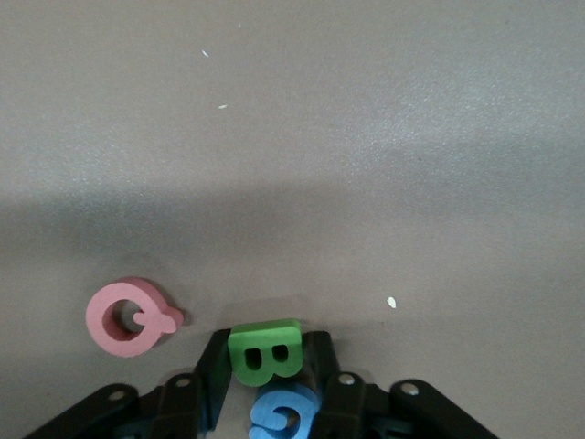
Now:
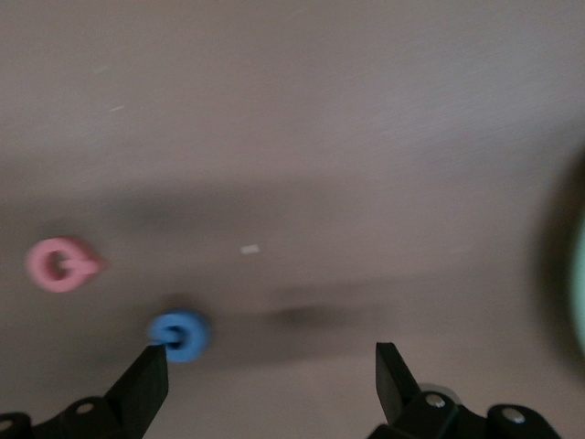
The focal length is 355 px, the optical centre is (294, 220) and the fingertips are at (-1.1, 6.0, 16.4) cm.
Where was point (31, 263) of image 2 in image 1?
[92, 317]
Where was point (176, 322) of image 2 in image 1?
[282, 402]
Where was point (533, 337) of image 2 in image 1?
out of view
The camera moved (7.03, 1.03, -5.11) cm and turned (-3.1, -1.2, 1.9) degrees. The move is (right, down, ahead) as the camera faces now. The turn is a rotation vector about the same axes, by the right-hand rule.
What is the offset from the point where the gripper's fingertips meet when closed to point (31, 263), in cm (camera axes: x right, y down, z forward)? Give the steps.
In image 1: (92, 317)
Lens distortion: small
With the camera's turn undone = (92, 317) rotated by (3.1, 1.2, -1.9) degrees = (107, 302)
Shift in x = 107 - 31 = 76 px
Pixels from centre = 107 - 294 = -187 px
Depth = (focal length * move right - pixels from centre * move ahead) / shift = (355 * 7.03 - (-187) * (-5.11)) / 76 = (2495.65 - 955.57) / 76 = 1540.08 / 76 = 20.3 cm
Right of the camera ~ -15.3 cm
Down from the camera ~ 2.5 cm
Offset = (right, down, depth) - fingertips = (-15.3, 2.5, 20.3) - (-1.1, 6.0, 16.4) = (-14.2, -3.5, 3.9) cm
If I closed now, would that point be between the fingertips? no
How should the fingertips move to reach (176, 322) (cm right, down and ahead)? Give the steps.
In image 1: (282, 402)
Lens distortion: small
With the camera's turn undone = (282, 402) rotated by (3.1, 1.2, -1.9) degrees = (295, 378)
Shift in x = 295 - 176 = 119 px
Pixels from centre = 295 - 294 = 1 px
Depth = (focal length * move right - pixels from centre * move ahead) / shift = (355 * 7.03 - 1 * (-5.11)) / 119 = (2495.65 - (-5.11)) / 119 = 2500.76 / 119 = 21.0 cm
Right of the camera = (x - centre x) * depth / focal length = (176 - 294) * 21.0 / 355 = -7.0 cm
Down from the camera = (y - centre y) * depth / focal length = (322 - 220) * 21.0 / 355 = 6.0 cm
Offset = (right, down, depth) - fingertips = (-7.0, 6.0, 21.0) - (-1.1, 6.0, 16.4) = (-5.9, 0.0, 4.6) cm
If I closed now, would that point be between the fingertips? no
